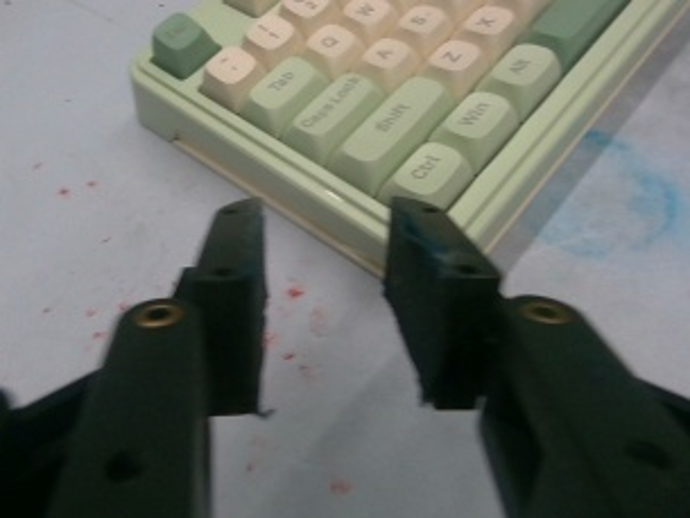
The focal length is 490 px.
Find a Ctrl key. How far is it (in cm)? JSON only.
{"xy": [433, 177], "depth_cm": 13.1}
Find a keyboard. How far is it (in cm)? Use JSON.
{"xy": [356, 102], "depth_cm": 14.8}
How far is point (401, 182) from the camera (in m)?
0.132
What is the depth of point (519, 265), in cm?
14.5
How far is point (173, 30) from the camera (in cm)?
16.9
